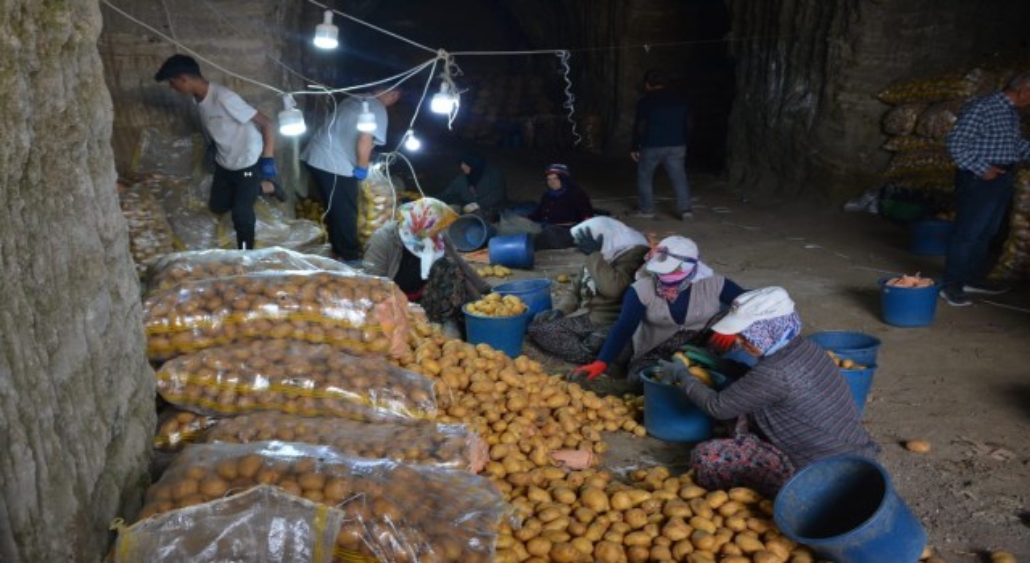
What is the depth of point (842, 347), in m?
4.629
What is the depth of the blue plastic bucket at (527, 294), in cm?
618.4
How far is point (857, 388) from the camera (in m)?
4.219
